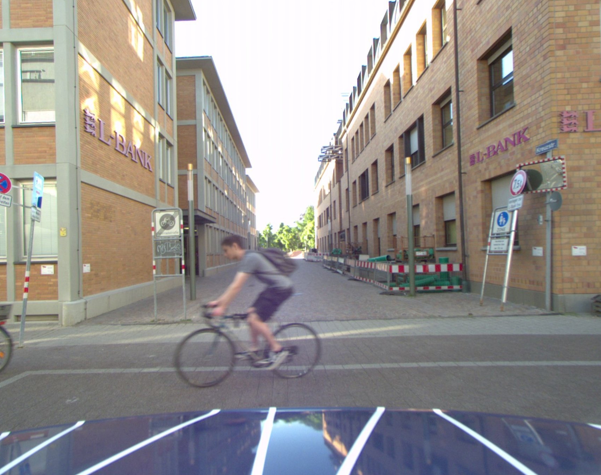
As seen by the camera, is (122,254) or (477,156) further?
(477,156)

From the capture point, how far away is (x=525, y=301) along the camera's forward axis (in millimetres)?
8585

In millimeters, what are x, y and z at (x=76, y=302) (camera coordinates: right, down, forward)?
(-5350, 1543, 7073)

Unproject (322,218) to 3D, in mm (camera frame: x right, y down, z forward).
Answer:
(3160, -3034, 50878)

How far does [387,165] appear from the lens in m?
19.4

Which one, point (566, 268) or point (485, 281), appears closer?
point (566, 268)

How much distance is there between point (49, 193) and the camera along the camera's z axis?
7051 millimetres

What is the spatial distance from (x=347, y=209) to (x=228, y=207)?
1141 cm

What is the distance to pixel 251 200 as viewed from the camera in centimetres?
5441

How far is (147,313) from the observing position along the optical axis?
8601mm

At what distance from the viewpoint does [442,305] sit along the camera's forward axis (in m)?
9.51

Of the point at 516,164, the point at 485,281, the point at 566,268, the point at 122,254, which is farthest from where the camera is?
the point at 485,281

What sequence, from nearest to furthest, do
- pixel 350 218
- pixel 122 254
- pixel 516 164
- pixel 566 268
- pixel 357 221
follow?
1. pixel 566 268
2. pixel 516 164
3. pixel 122 254
4. pixel 357 221
5. pixel 350 218

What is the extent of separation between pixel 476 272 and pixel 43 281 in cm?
1209

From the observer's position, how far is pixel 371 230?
2271 centimetres

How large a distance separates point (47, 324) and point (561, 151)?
1230cm

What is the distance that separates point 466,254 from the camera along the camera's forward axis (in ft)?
36.7

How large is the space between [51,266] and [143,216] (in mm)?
4512

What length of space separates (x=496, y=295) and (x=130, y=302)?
10920mm

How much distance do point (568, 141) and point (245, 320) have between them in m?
8.34

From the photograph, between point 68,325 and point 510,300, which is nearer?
point 68,325

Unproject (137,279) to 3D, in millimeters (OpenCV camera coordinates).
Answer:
(-5697, 1445, 10566)

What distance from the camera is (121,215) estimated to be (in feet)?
31.5
